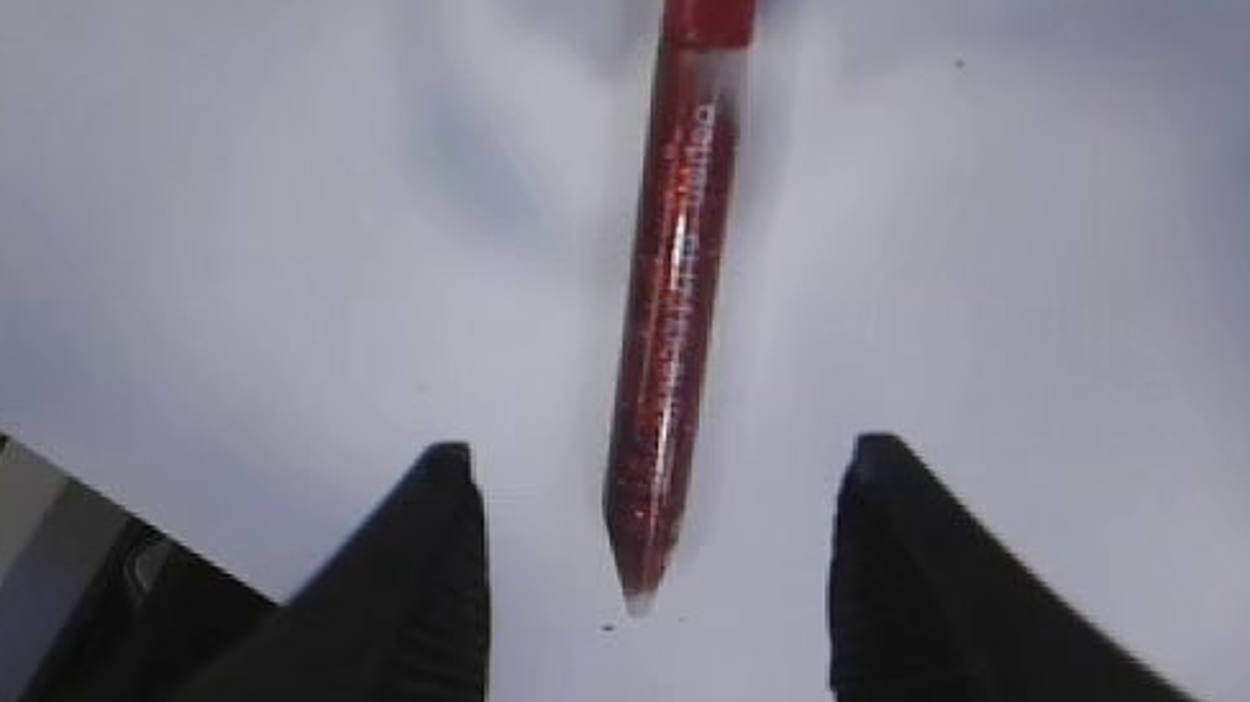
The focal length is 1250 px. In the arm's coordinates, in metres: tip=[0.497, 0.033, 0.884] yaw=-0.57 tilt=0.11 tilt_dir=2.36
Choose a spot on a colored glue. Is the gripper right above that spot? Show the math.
Colored glue: at (685, 234)
Going straight down, the gripper lands at: (698, 176)
Offset right in the image ≈ -0.002 m
Offset up in the image ≈ -0.008 m
Image right, in the arm's axes = (cos(yaw), sin(yaw)) = (cos(-0.57), sin(-0.57)) = (0.842, -0.540)
Image up, in the arm's axes = (-sin(yaw), cos(yaw)) = (0.540, 0.842)
Move = offset right * image right + offset up * image up = -0.002 * (0.842, -0.540) + (-0.008) * (0.540, 0.842) = (-0.006, -0.006) m
Target = tip + move = (0.497, 0.033) + (-0.006, -0.006) = (0.491, 0.027) m
Distance to move = sqrt((-0.006)^2 + (-0.006)^2) = 0.008 m
Lined up (within 0.02 m)? 0.008 < 0.02, so yes
